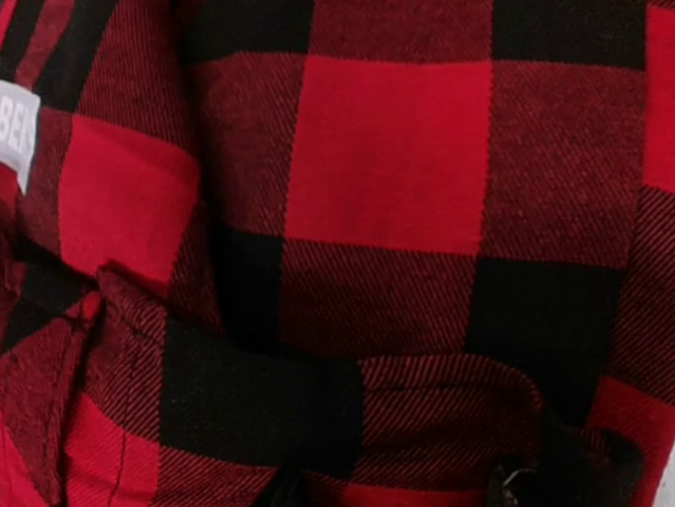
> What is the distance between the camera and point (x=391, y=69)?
about 9.2 centimeters
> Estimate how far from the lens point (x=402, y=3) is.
about 9.1 centimeters
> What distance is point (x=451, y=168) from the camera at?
about 8.9 centimeters
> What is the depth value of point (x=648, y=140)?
about 7.6 centimeters
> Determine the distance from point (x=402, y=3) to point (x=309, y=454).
about 9.1 centimeters
